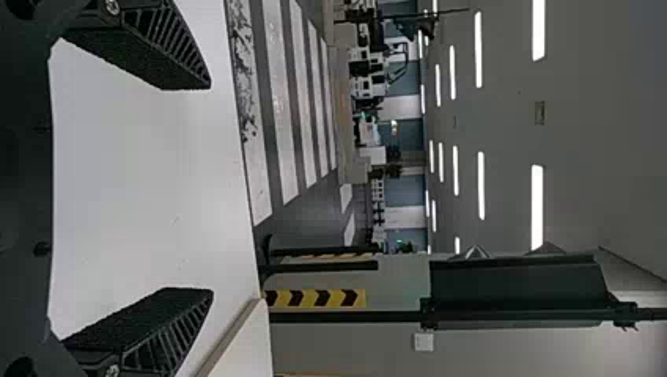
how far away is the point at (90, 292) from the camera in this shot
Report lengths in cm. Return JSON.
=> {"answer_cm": 29.1}
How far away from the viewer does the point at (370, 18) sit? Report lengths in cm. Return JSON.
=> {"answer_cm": 818.4}
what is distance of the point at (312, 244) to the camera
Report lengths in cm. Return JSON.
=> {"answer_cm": 430.2}
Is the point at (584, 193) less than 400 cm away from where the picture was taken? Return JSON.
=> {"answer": true}
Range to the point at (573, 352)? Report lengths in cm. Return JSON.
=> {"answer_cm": 214.2}
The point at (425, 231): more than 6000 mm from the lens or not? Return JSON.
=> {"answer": true}
